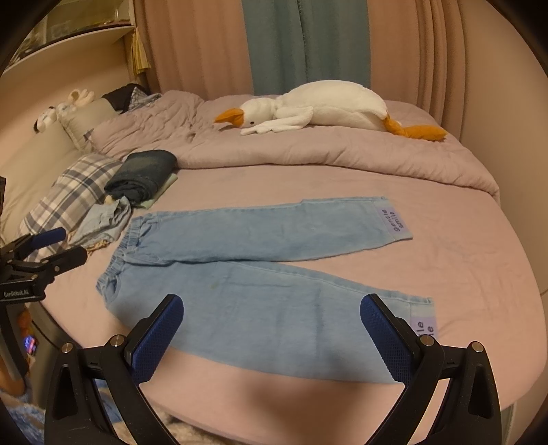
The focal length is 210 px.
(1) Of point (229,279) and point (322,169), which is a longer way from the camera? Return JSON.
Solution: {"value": "point (322,169)"}
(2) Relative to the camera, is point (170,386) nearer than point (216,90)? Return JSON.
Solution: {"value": true}
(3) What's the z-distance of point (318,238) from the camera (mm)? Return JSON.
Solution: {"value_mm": 330}
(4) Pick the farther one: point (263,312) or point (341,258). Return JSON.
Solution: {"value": "point (341,258)"}
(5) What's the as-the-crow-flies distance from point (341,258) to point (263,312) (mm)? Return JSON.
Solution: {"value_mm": 137}
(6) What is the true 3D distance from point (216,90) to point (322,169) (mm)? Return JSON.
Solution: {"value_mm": 950}
